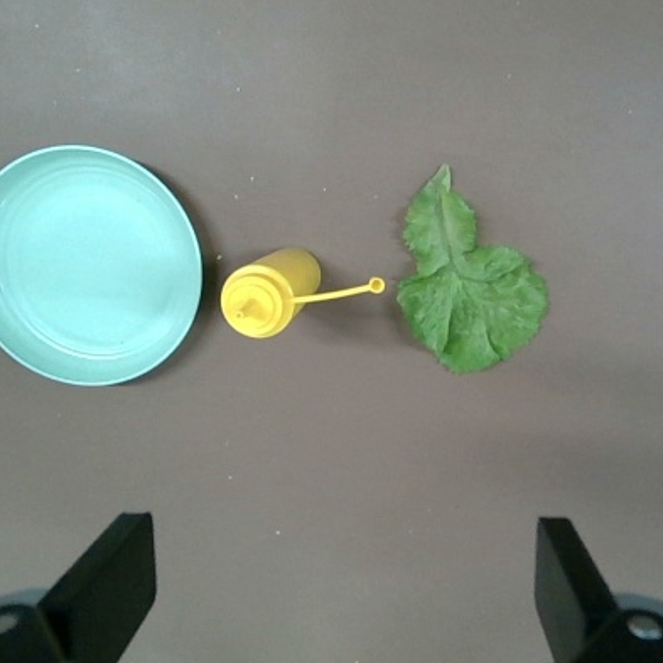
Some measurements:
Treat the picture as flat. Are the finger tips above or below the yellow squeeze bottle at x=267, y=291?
below
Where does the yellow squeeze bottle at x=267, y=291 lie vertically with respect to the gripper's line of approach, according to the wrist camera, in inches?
1.3 inches up
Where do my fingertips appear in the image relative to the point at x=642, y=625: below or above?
above
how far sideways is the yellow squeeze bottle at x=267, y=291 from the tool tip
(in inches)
2.6 inches to the left
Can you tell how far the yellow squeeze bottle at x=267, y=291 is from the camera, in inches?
15.9 inches
